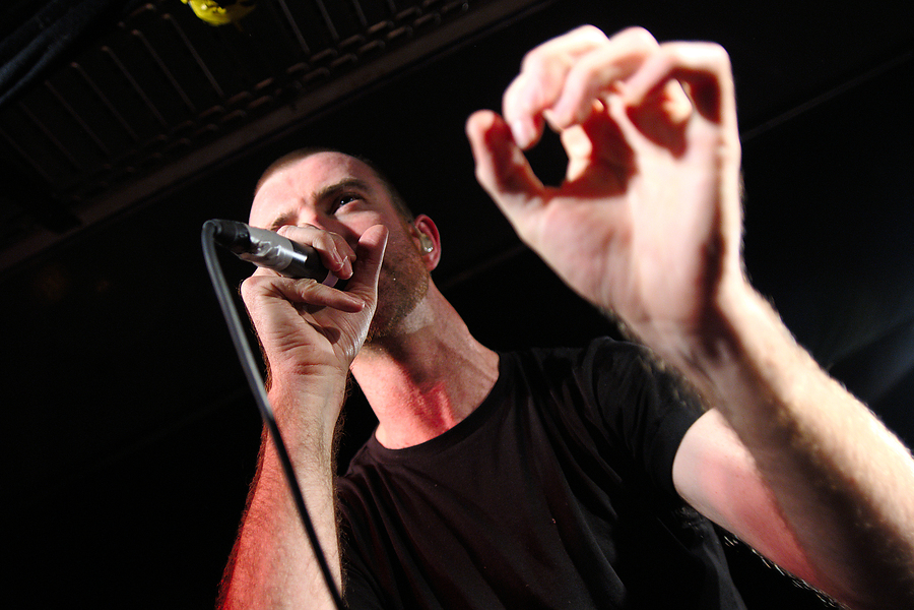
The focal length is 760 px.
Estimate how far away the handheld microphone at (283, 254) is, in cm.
60.5
